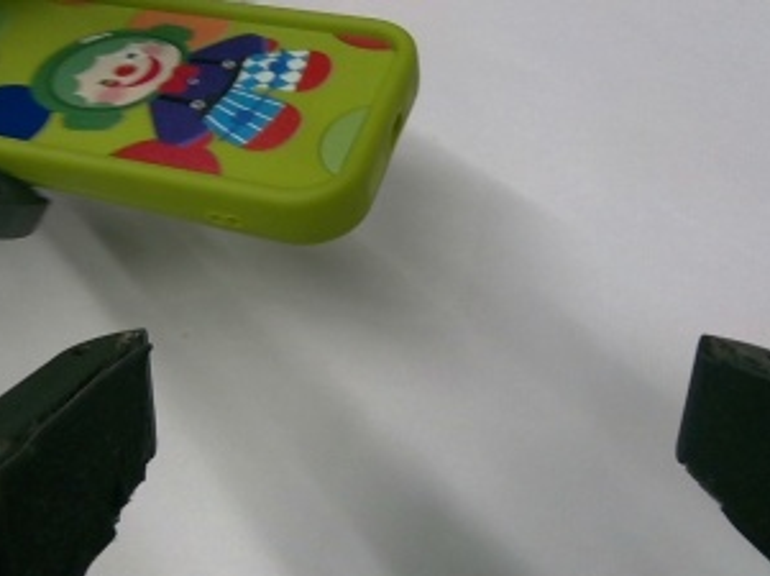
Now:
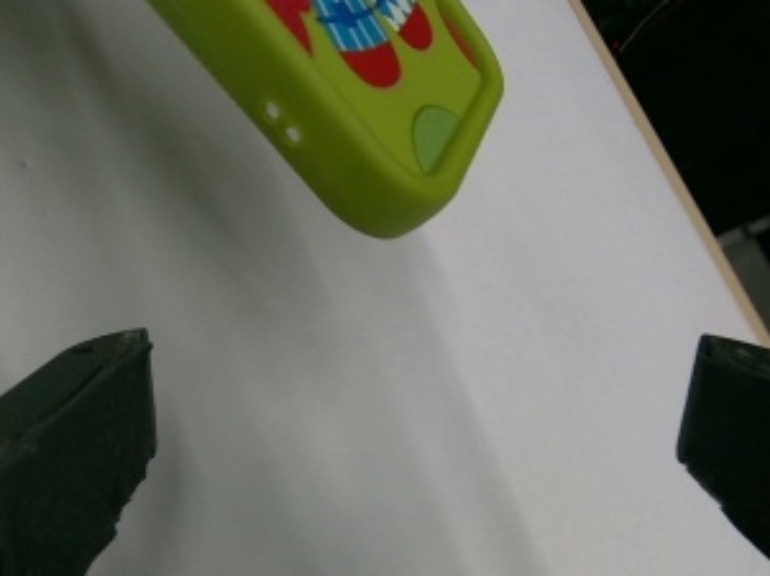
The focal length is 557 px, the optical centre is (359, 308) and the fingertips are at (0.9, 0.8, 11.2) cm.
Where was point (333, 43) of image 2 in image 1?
[236, 144]
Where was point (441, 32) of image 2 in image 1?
[343, 52]
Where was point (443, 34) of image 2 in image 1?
[346, 51]
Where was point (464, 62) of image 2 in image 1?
[372, 56]
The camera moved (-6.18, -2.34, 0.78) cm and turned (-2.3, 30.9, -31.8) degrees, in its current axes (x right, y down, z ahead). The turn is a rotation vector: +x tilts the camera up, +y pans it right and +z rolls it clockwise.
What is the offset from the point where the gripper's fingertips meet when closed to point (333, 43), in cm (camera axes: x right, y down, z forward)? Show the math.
Same point in image 1: (236, 144)
Lens distortion: small
With the camera's turn undone = (236, 144) rotated by (2.3, -30.9, 31.8) degrees = (15, -75)
Disparity in x = 15 - 333 = -318 px
Pixels from centre = 15 - 359 = -344 px
Depth = (focal length × move right - pixels from centre × move ahead) / disparity = (557 × (-6.18) - (-344) × 0.78) / (-318) = (-3442.26 - (-268.32)) / (-318) = -3173.94 / (-318) = 10.0 cm
Right of the camera = (x - centre x) × depth / focal length = (333 - 359) × 10.0 / 557 = -0.5 cm
Down from the camera = (y - centre y) × depth / focal length = (43 - 308) × 10.0 / 557 = -4.8 cm
Offset = (right, down, depth) - fingertips = (-0.5, -4.8, 10.0) - (0.9, 0.8, 11.2) = (-1.4, -5.6, -1.2) cm
If I closed now, would that point be between the fingertips? no
